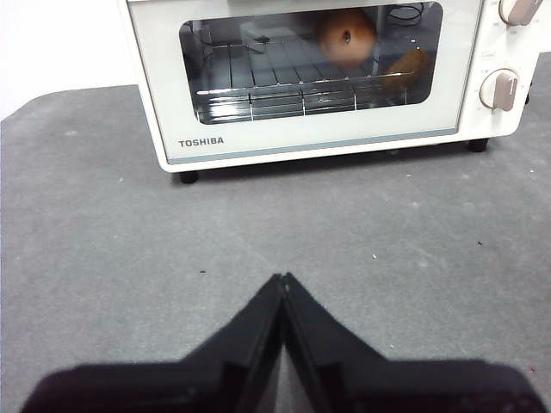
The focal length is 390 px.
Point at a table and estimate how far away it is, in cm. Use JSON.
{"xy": [104, 232], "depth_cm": 35.0}
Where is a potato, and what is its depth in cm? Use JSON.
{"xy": [347, 37], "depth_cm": 34.0}
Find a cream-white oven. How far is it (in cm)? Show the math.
Position in the image: (327, 129)
Edge pixels: (139, 92), (529, 92)
Size in the image = 529 - 139 = 390 px
Real size ≈ 35.8 cm
Distance from the camera = focal length * real size / size in the image = 390 * 35.8 / 390 = 35.8 cm
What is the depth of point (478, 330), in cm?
24.3
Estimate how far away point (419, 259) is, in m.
0.298
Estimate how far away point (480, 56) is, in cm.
34.9
